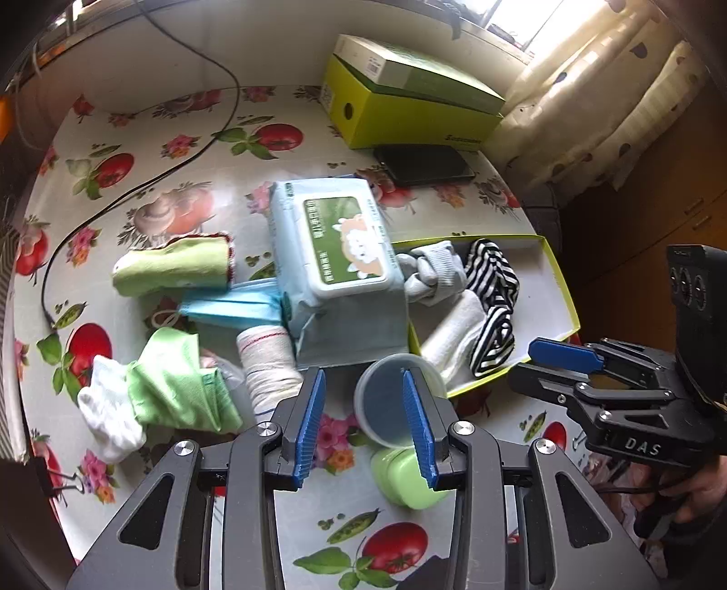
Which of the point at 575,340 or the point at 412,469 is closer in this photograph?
the point at 412,469

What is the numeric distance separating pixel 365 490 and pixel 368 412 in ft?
0.32

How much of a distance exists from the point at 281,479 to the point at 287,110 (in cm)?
46.4

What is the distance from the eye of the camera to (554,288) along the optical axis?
1.157 feet

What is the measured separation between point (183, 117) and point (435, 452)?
0.50 m

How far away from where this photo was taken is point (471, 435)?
75mm

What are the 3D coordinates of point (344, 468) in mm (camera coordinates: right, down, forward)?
(-15, 143, 213)

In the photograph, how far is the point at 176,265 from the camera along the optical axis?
18.1 cm

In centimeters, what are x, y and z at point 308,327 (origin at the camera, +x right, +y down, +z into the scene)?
(-3.9, 1.7, 20.1)

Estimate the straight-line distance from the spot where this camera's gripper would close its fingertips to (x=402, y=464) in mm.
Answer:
93

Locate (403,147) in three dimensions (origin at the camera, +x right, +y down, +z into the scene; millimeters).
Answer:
(63, -234, 366)

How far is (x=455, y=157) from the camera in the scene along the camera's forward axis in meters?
0.40

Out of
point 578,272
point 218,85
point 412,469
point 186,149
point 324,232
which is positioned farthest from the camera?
point 578,272

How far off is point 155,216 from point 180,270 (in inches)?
4.89

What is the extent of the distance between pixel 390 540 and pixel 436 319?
23.0 centimetres

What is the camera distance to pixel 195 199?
25.7 cm

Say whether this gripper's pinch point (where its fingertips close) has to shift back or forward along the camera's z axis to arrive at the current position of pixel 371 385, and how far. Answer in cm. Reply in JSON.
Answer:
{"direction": "forward", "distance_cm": 5.5}

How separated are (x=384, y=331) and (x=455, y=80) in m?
0.34

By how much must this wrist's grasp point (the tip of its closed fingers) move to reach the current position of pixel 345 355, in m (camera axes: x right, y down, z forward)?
(-0.013, 0.006, 0.089)

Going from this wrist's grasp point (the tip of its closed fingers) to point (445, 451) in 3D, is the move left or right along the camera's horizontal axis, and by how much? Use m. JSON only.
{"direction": "right", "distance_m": 0.025}

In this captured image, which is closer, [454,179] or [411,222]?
[411,222]

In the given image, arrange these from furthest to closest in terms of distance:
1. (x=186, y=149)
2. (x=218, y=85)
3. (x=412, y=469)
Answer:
(x=218, y=85) > (x=186, y=149) > (x=412, y=469)

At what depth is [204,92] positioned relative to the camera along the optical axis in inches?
11.99

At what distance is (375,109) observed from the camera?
28.7 centimetres

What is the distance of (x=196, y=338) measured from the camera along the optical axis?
183 mm

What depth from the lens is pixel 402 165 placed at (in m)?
0.35

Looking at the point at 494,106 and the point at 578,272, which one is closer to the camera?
the point at 494,106
